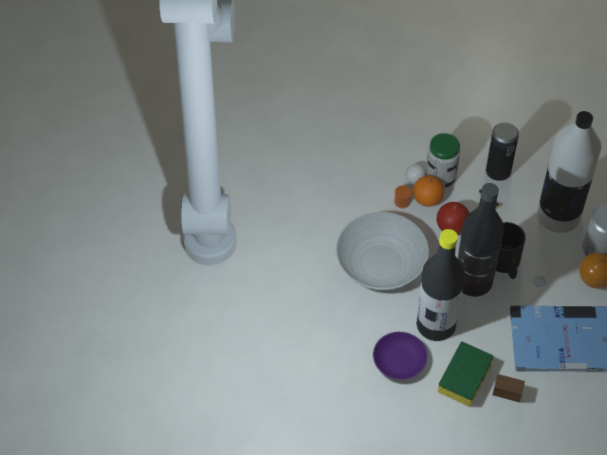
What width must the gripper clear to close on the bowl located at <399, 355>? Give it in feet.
0.3 ft
